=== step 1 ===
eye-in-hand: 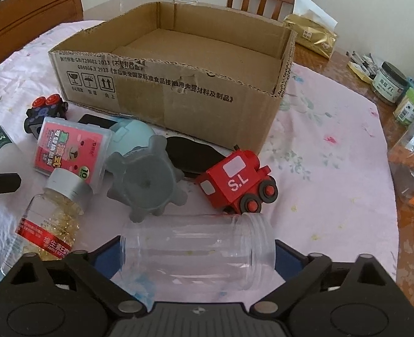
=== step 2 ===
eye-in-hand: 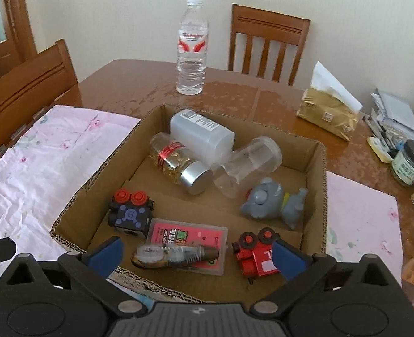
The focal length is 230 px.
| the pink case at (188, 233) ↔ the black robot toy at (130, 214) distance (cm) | 6.6 |
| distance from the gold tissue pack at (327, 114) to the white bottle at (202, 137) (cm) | 29.4 |
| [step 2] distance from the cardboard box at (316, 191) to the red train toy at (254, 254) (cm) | 11.4 |
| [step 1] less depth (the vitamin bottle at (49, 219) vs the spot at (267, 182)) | vitamin bottle at (49, 219) |
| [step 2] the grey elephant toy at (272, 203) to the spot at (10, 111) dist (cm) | 62.4 |
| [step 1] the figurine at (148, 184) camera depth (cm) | 12.6 |
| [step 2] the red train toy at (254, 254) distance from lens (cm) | 21.2 |
